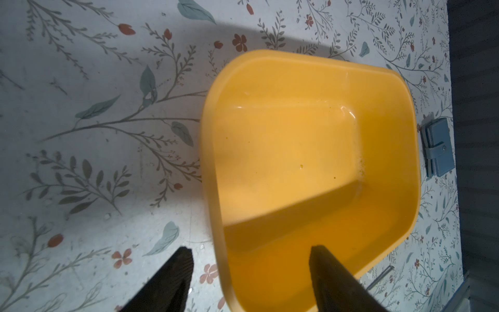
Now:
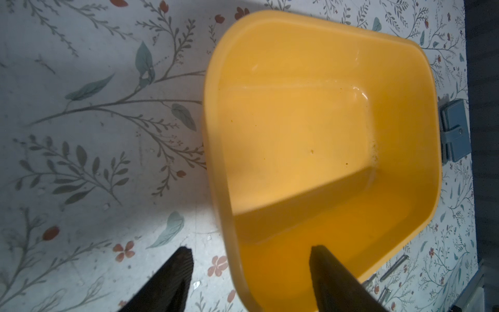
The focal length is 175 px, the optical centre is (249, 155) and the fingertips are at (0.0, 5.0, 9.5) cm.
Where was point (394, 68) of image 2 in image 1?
[377, 92]
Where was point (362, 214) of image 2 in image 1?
[347, 226]
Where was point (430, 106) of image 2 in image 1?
[410, 128]
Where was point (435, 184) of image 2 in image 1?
[414, 198]
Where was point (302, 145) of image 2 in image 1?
[292, 160]
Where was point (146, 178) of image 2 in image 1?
[145, 190]
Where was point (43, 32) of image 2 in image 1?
[58, 58]
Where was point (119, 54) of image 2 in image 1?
[125, 77]
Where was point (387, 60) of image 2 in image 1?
[370, 85]
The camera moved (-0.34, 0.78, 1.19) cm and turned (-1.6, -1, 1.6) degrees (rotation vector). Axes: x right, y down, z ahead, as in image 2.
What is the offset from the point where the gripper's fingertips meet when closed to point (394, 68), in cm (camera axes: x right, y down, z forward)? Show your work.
In image 1: (377, 92)
Lens distortion: small, but non-square pixels can throw off triangulation
Depth by eye ≈ 18.0 cm
Right of the camera ≈ 15.0 cm
Down from the camera ≈ -8.5 cm
Offset = (right, down, depth) - fingertips = (15.0, -8.5, 18.0) - (0.0, 5.0, 9.5) = (15.0, -13.5, 8.5) cm
Would closing now pinch that exact spot? no
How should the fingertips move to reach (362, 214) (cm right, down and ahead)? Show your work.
In image 1: (347, 226)
Lens distortion: small
Without the rotation = (347, 226) rotated by (1.6, 1, -1.6) degrees = (352, 218)
Shift in x = 352 - 362 = -10 px
Pixels from centre = 352 - 249 = 103 px
Depth = (focal length × move right - pixels from centre × move ahead) / shift = (175 × (-0.34) - 103 × 1.19) / (-10) = (-59.5 - 122.57) / (-10) = -182.07 / (-10) = 18.2 cm
Right of the camera ≈ 11.8 cm
Down from the camera ≈ 5.7 cm
Offset = (right, down, depth) - fingertips = (11.8, 5.7, 18.2) - (0.0, 5.0, 9.5) = (11.8, 0.7, 8.7) cm
Would closing now pinch that exact spot? no
